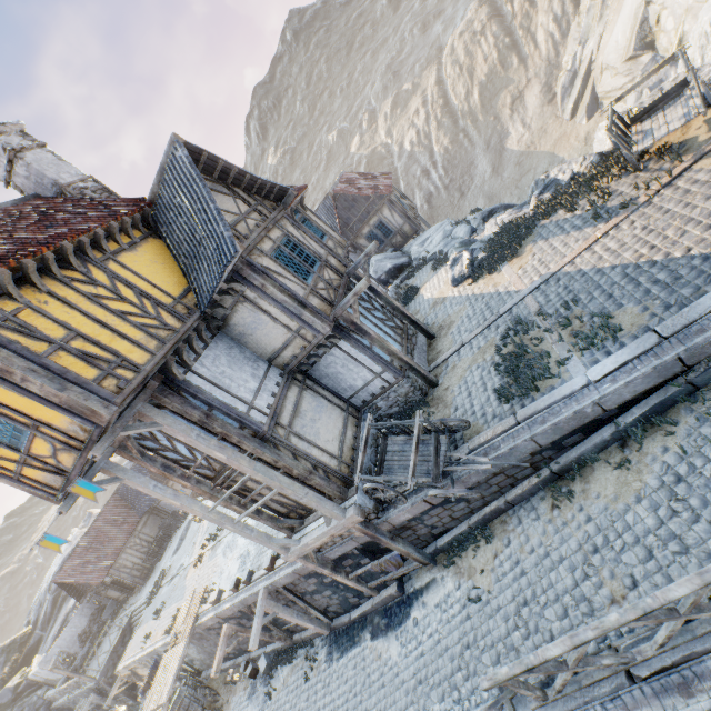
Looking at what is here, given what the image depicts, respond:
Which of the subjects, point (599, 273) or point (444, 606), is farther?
point (444, 606)

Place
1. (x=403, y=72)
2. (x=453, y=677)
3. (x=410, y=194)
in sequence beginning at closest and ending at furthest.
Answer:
(x=453, y=677) → (x=410, y=194) → (x=403, y=72)

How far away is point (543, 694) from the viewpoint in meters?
4.70

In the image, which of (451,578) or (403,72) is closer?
(451,578)

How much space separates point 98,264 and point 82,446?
4.14m

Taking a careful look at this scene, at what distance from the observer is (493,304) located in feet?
37.8

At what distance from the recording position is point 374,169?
191 feet

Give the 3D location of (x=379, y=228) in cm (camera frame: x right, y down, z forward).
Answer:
(161, -860, 2403)

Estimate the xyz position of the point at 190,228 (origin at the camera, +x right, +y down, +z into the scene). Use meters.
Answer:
(-4.42, -3.41, 9.52)

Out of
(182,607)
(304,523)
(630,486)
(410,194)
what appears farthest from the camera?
(410,194)

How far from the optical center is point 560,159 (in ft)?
106

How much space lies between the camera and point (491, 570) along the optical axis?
8734mm

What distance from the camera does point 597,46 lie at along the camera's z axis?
1203 inches

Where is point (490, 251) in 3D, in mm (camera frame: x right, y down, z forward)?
(4951, -3810, 13039)

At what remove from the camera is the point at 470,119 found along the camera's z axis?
44156 mm

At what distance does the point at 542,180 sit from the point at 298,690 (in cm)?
2089

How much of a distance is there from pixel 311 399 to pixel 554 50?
46.3 meters

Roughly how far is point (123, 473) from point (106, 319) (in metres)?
4.20

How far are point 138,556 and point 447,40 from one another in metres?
76.3

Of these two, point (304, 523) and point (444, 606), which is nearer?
point (444, 606)

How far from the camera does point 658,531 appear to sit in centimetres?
611

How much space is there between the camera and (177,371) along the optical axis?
8.41m

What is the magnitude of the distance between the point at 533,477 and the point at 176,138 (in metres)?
12.3
